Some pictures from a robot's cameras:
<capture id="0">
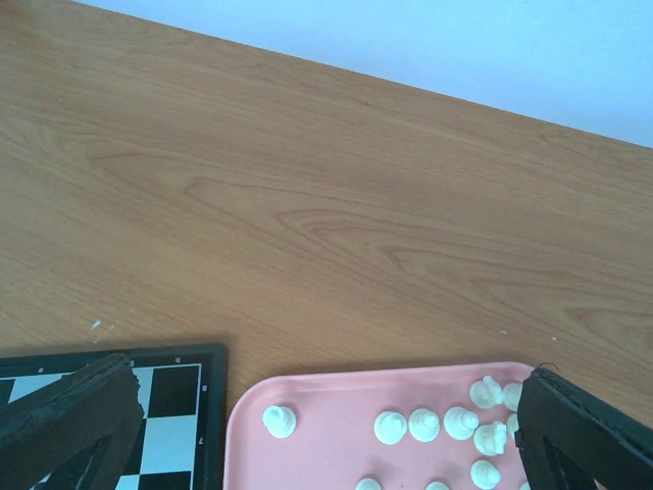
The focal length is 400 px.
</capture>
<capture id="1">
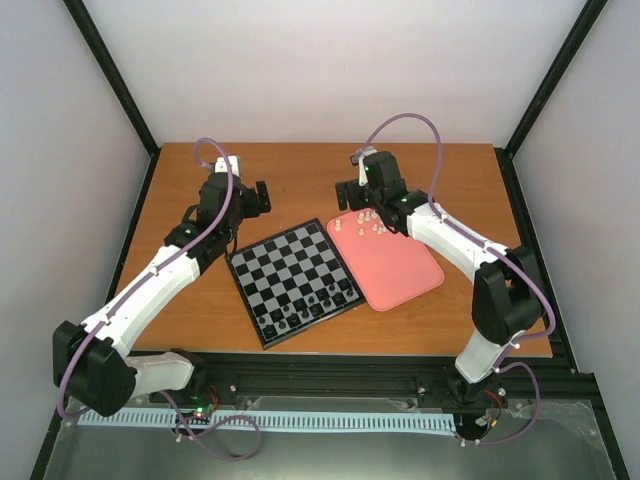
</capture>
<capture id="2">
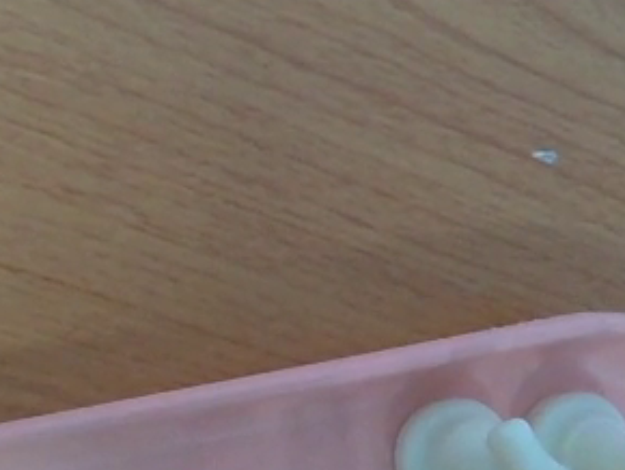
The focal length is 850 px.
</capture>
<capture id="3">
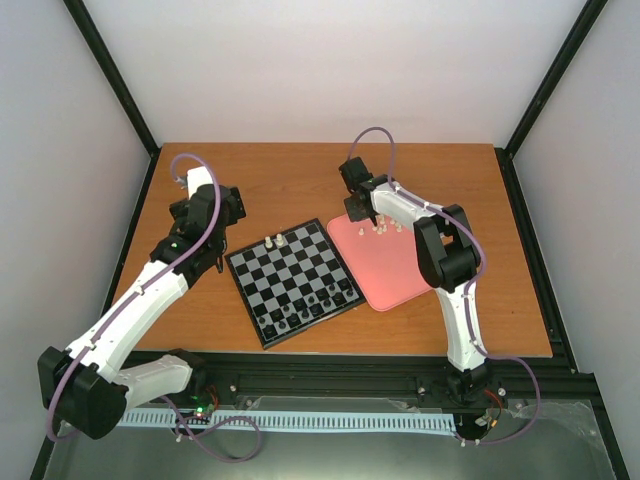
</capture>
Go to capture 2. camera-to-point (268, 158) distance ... 12.7 cm
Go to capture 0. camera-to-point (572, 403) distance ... 7.2 cm
